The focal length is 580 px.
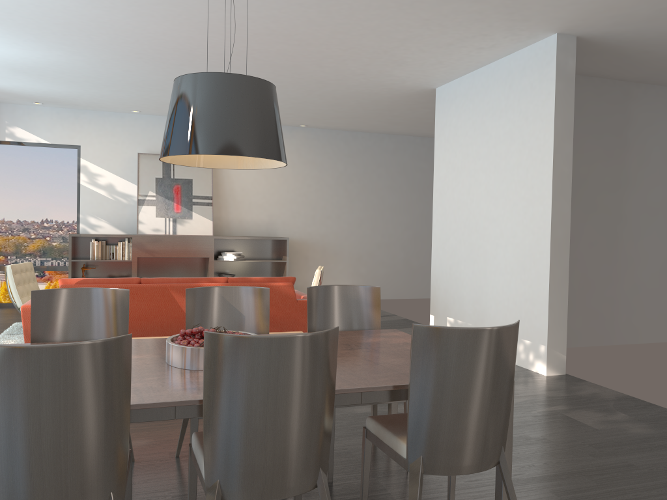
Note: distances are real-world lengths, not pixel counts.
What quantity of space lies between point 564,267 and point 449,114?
2.58 m

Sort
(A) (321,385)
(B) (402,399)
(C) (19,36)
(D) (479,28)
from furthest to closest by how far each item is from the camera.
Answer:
(C) (19,36) → (D) (479,28) → (B) (402,399) → (A) (321,385)

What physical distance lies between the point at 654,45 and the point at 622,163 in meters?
1.66

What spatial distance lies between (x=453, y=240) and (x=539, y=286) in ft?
5.40

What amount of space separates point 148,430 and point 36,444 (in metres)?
2.14

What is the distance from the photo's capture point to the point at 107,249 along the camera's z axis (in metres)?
8.92

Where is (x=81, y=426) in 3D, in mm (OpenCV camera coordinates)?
(-752, 541, 1725)

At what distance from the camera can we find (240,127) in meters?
2.36

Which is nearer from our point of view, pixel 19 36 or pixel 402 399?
pixel 402 399

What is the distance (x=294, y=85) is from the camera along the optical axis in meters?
7.40

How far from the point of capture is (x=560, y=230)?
210 inches

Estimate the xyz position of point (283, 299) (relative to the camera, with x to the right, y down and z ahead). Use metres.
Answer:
(-0.47, 0.52, 5.43)

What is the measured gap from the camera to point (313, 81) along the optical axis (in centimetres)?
715

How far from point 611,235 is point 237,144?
584cm

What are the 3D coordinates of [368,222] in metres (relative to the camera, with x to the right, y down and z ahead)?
(0.67, -0.43, 10.91)

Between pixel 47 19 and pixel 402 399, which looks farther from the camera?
pixel 47 19

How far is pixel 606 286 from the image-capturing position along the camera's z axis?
6853mm

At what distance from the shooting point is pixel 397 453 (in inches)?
90.9

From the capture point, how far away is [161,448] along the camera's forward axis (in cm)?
341

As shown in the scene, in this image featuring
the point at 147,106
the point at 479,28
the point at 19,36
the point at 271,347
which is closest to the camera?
the point at 271,347

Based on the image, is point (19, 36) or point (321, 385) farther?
point (19, 36)

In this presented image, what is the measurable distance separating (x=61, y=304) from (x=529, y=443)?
288cm

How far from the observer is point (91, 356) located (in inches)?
67.4
